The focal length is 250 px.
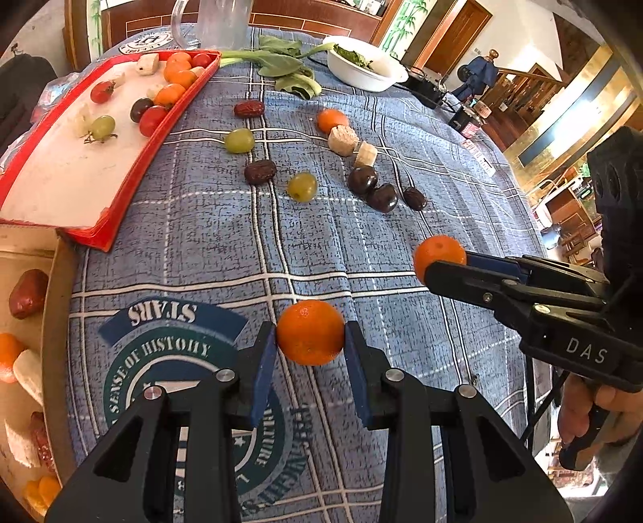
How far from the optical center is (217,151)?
0.192 meters

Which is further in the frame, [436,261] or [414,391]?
[436,261]

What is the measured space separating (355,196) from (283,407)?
7.06 inches

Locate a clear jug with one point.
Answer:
[223,22]

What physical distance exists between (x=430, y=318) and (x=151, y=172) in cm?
26.8

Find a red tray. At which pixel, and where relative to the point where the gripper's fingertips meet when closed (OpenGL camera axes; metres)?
(133, 177), offset (-0.127, 0.097, -0.007)

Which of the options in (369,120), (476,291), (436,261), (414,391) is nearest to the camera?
(414,391)

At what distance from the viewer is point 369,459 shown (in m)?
0.124

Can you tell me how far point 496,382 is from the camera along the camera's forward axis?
182mm

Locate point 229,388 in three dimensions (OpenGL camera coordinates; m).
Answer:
(-0.026, -0.041, -0.071)

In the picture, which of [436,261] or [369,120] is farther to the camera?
[369,120]

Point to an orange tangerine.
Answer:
(310, 332)

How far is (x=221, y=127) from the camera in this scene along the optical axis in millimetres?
206

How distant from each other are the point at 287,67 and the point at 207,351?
1.141 feet

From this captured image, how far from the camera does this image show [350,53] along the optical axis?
27.8 centimetres

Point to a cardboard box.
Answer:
(50,322)

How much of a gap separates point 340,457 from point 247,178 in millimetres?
214

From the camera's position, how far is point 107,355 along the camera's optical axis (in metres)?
0.111

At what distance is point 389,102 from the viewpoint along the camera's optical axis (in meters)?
0.294

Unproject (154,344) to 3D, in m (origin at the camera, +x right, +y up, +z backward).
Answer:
(-0.095, -0.049, -0.125)

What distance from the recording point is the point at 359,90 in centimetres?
31.2
